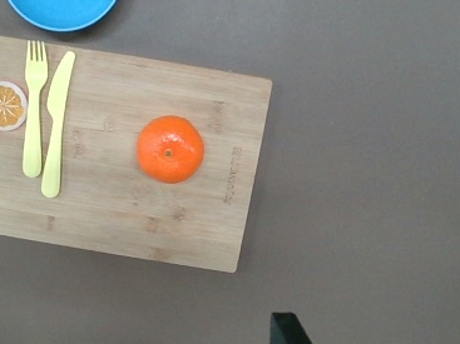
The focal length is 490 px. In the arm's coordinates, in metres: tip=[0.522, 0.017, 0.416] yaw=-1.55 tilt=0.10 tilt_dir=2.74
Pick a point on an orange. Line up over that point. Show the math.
Orange: at (171, 148)
Spot straight below the gripper: (163, 139)
Error right in the picture ≈ 0.008 m
Error up in the picture ≈ -0.009 m
Picture right, in the arm's axes = (cos(yaw), sin(yaw)) = (cos(-1.55), sin(-1.55)) = (0.021, -1.000)
Picture up, in the arm's axes = (-sin(yaw), cos(yaw)) = (1.000, 0.021)
Move = error right × picture right + error up × picture up = 0.008 × (0.021, -1.000) + (-0.009) × (1.000, 0.021) = (-0.009, -0.008) m
New position = tip + move = (0.522, 0.017) + (-0.009, -0.008) = (0.513, 0.009) m
Distance to move = √((-0.009)² + (-0.008)²) = 0.012 m
Lined up to begin with (within 0.02 m)? 0.012 < 0.02, so yes
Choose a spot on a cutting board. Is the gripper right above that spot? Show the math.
Cutting board: at (112, 209)
Spot straight below the gripper: (163, 139)
Error right in the picture ≈ -0.065 m
Error up in the picture ≈ -0.095 m
Picture right, in the arm's axes = (cos(yaw), sin(yaw)) = (cos(-1.55), sin(-1.55)) = (0.021, -1.000)
Picture up, in the arm's axes = (-sin(yaw), cos(yaw)) = (1.000, 0.021)
Move = error right × picture right + error up × picture up = -0.065 × (0.021, -1.000) + (-0.095) × (1.000, 0.021) = (-0.096, 0.063) m
New position = tip + move = (0.522, 0.017) + (-0.096, 0.063) = (0.426, 0.080) m
Distance to move = √((-0.096)² + 0.063²) = 0.115 m
Lined up (within 0.02 m)? 0.115 ≥ 0.02, so no
